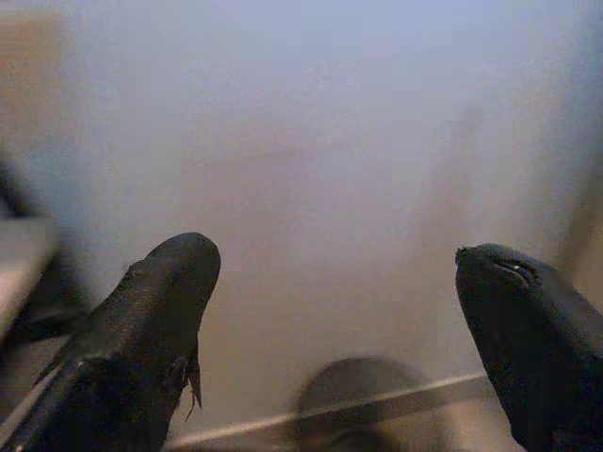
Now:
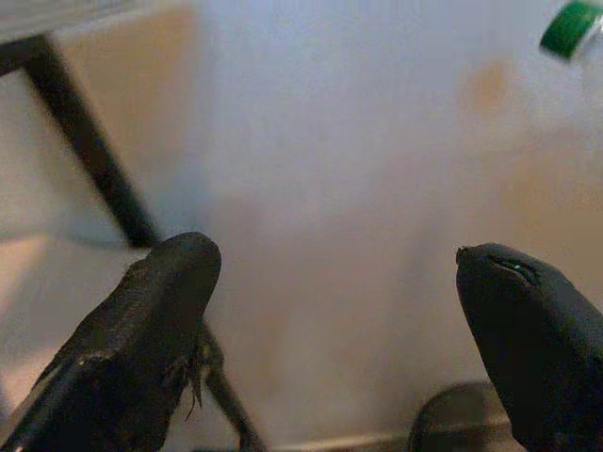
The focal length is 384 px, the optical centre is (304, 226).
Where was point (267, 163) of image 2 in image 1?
[145, 137]
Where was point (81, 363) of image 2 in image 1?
on the gripper
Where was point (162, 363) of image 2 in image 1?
on the gripper
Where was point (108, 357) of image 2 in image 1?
on the gripper
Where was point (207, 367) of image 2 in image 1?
hidden
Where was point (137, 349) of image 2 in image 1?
on the gripper
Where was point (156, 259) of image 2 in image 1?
on the gripper
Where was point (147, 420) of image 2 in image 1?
on the gripper
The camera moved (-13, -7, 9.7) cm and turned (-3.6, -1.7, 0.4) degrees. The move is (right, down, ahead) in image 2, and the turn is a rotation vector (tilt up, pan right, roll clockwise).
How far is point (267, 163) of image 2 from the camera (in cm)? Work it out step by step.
In image 1: (145, 137)
Lens distortion: small
Corrected for the turn = (145, 137) rotated by (3.6, 1.7, -0.4) degrees = (155, 113)
Shift in x = 155 − 267 = -112 px
Pixels from centre = 155 − 304 = -149 px
Depth = (focal length × move right − pixels from centre × move ahead) ÷ shift = (384 × (-13) − (-149) × 9.7) ÷ (-112) = (-4992 − (-1445.3)) ÷ (-112) = -3546.7 ÷ (-112) = 31.7 cm
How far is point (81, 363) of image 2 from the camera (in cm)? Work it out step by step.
In image 1: it moves with the camera, so can't triangulate
Depth ≈ 5.7 cm
